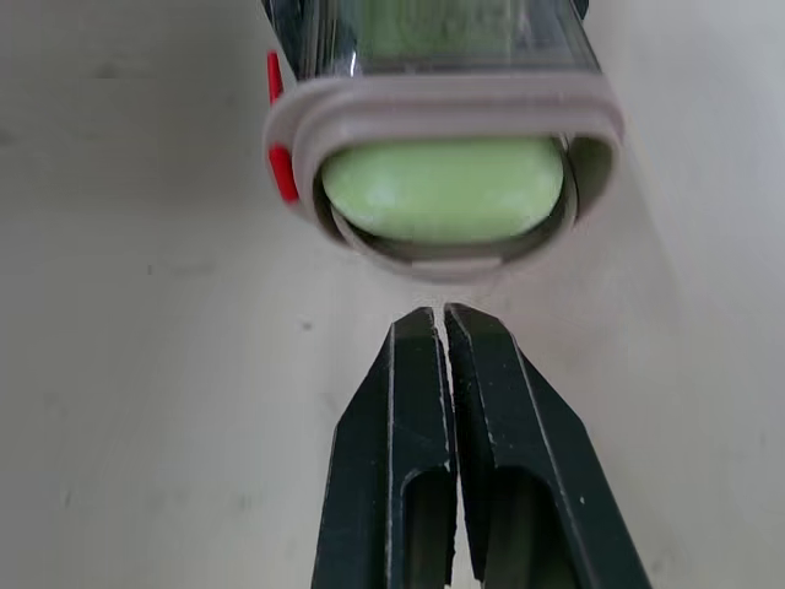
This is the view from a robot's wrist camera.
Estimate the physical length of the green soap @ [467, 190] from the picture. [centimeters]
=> Along its longest axis, the green soap @ [467, 190] measures 4.1 centimetres.
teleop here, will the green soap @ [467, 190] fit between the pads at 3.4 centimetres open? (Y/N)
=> Y
